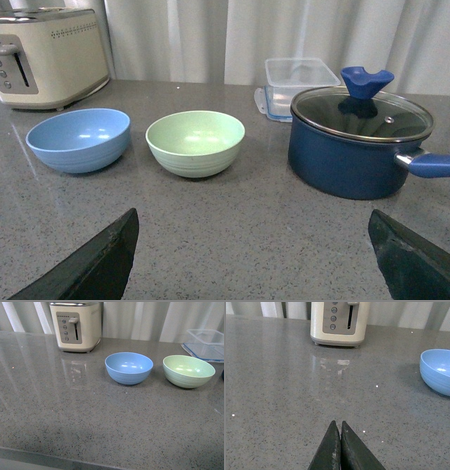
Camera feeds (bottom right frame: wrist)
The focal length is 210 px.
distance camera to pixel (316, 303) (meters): 0.51
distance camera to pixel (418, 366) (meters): 0.52
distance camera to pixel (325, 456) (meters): 0.07
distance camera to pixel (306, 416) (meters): 0.33
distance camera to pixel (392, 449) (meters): 0.29
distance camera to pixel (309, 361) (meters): 0.50
